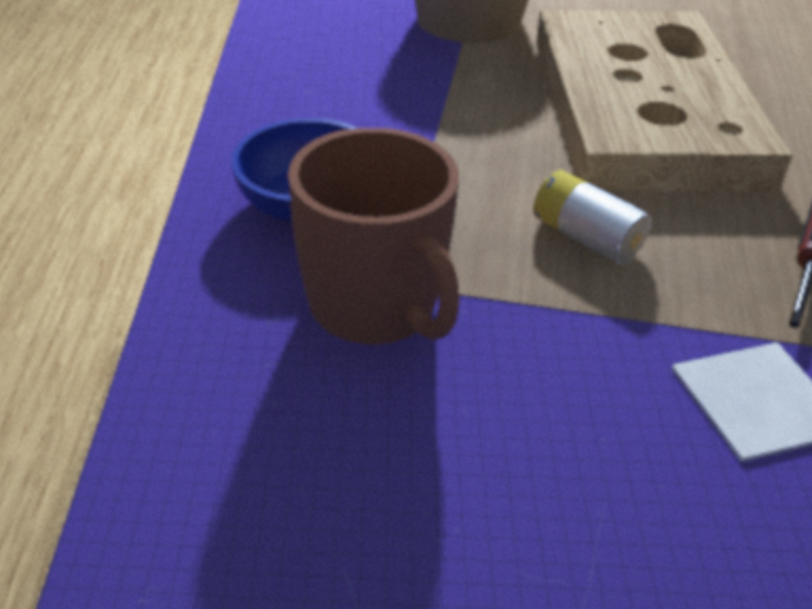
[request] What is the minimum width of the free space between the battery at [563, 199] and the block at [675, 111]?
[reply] 0.022m
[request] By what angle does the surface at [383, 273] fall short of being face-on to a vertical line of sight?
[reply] 86 degrees
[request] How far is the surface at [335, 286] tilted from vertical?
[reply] 6 degrees
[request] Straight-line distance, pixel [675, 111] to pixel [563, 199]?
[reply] 0.144m
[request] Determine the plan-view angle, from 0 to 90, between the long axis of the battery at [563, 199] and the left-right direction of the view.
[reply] 45 degrees
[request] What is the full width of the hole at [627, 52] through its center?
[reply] 0.030m
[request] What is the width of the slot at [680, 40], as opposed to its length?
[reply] 0.032m
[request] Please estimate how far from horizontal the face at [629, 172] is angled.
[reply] 90 degrees
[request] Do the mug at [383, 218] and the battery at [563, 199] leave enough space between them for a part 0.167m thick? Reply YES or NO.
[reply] NO
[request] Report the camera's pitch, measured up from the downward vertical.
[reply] 48 degrees
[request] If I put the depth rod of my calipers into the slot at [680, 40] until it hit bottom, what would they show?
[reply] 0.020m
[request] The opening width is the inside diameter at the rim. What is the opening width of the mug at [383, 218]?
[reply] 0.076m
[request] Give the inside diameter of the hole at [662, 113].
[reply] 0.033m
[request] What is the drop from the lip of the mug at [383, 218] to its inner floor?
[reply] 0.080m
